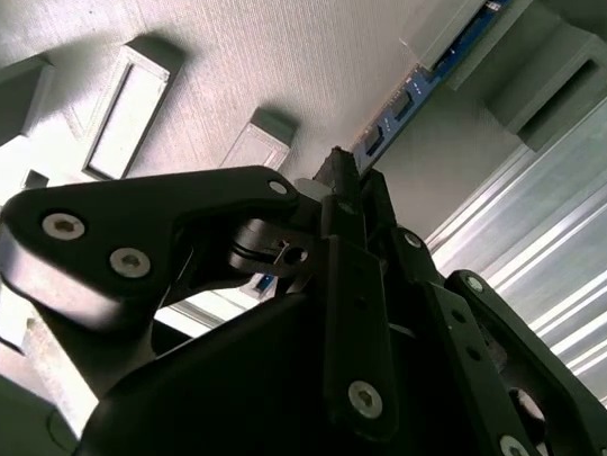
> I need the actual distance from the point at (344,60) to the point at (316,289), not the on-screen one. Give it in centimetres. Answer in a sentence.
I get 9.3 centimeters.
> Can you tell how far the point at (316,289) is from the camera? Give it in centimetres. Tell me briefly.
9.2 centimeters.
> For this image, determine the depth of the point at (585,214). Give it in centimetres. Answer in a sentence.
Its depth is about 18.8 centimeters.
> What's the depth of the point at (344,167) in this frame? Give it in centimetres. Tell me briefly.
Estimated at 14.1 centimeters.
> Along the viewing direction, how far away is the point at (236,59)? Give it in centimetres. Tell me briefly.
15.3 centimeters.
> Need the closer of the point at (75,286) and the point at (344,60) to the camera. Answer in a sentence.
The point at (75,286) is closer to the camera.
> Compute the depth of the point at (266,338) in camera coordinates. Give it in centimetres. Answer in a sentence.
The camera is 7.8 centimeters from the point at (266,338).
